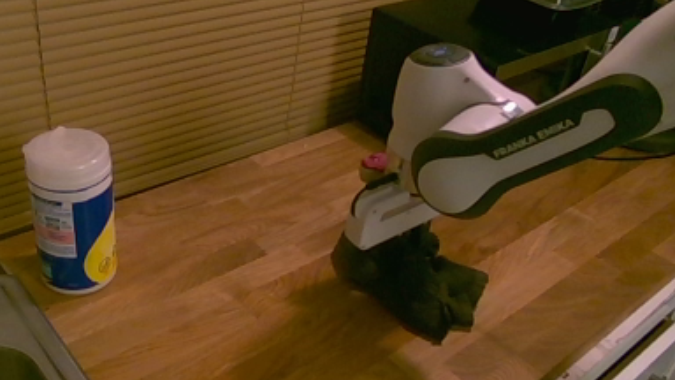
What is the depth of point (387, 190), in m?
0.875
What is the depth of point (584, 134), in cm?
61.8
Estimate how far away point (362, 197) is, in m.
0.859
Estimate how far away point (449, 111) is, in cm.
78.9
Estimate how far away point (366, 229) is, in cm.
87.4
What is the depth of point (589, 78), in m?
0.621
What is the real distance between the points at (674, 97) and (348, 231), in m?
0.411
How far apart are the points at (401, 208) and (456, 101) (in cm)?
17.2
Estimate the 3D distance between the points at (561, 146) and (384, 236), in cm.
31.0
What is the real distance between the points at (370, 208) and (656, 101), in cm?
35.2
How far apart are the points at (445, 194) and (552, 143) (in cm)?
11.9
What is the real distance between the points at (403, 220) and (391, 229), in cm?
2.0
